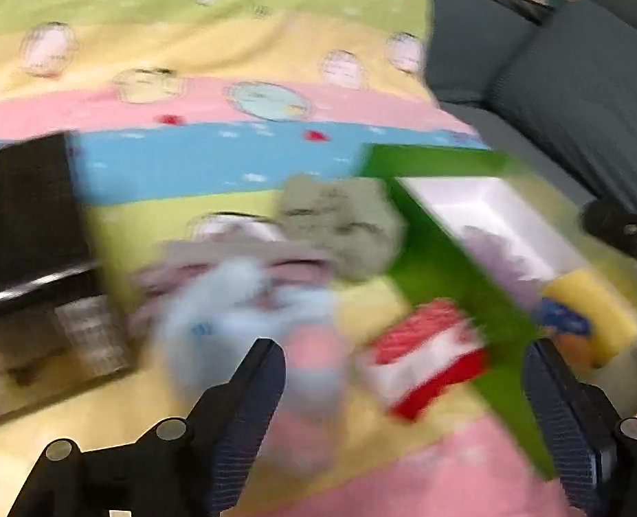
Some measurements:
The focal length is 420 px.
camera depth of the grey-green cloth	29.6 cm
pale blue plush pixel	[251, 313]
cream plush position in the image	not in the image
